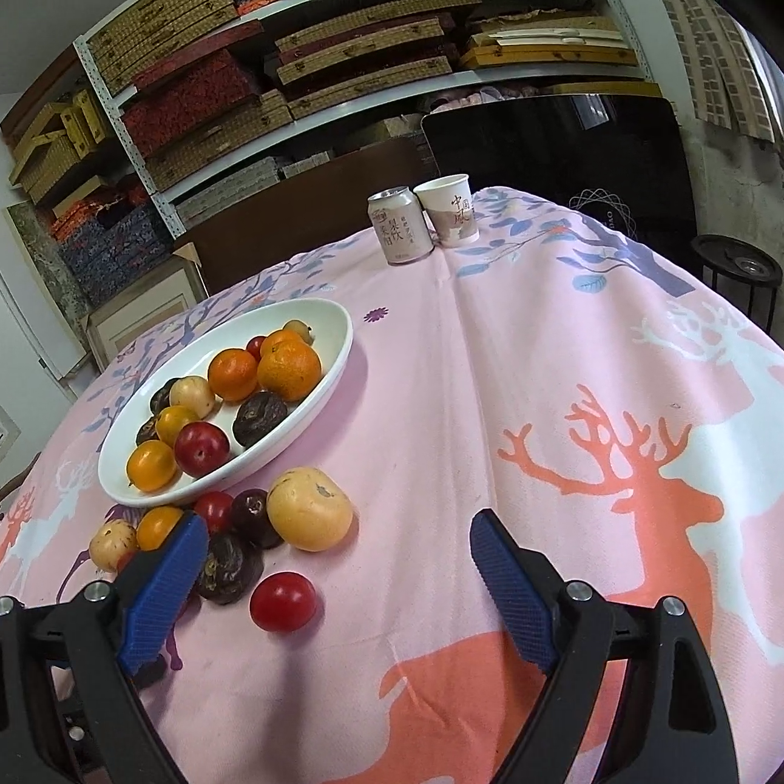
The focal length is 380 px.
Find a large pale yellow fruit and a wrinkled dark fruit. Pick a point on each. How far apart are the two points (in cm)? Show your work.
Large pale yellow fruit: at (311, 508), depth ≈ 16.5 cm
Wrinkled dark fruit: at (226, 567), depth ≈ 17.1 cm
Offset in the image plane ≈ 5.6 cm
Depth offset = 17.1 − 16.5 = 0.6 cm
Total distance = √(offset in the image plane² + depth offset²) = √(5.6² + 0.6²) = 5.6 cm
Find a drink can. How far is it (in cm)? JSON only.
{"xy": [397, 226], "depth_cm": 40.1}
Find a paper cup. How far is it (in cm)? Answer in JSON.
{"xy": [451, 209], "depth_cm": 38.3}
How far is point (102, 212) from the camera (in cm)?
120.4
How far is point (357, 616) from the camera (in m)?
0.147
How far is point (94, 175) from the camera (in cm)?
115.4
